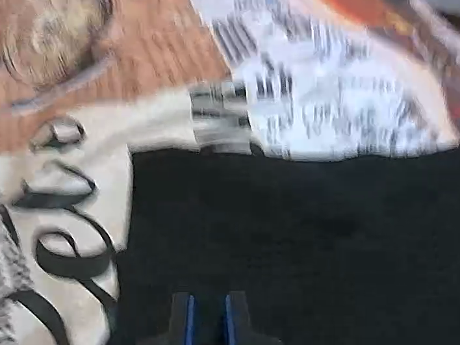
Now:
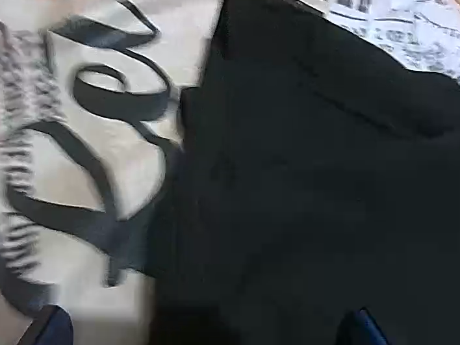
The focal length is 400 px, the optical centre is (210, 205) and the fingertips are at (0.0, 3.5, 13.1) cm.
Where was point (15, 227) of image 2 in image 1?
out of view
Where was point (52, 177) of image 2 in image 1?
[29, 342]
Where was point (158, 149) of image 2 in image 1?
[103, 307]
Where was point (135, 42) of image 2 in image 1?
[79, 199]
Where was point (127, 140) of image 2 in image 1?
[81, 299]
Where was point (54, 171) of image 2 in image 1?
[30, 336]
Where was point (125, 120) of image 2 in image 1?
[78, 280]
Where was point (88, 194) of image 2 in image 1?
out of view
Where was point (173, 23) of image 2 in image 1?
[106, 177]
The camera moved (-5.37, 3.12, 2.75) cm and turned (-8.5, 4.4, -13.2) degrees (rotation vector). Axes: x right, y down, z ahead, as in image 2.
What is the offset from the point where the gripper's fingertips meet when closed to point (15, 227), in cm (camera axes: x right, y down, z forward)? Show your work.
In image 1: out of view, so can't triangulate
Depth ~ 13.9 cm
Right of the camera ~ -7.4 cm
Down from the camera ~ 0.8 cm
Offset = (right, down, depth) - fingertips = (-7.4, 0.8, 13.9) - (0.0, 3.5, 13.1) = (-7.4, -2.7, 0.8) cm
Would closing now pinch that exact spot? no
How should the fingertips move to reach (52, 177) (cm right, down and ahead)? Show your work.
In image 1: (29, 342)
Lens distortion: too large to triangulate
Depth ~ 15.8 cm
Right of the camera ~ -6.6 cm
Down from the camera ~ -1.2 cm
Offset = (right, down, depth) - fingertips = (-6.6, -1.2, 15.8) - (0.0, 3.5, 13.1) = (-6.6, -4.7, 2.7) cm
Would closing now pinch that exact spot? no
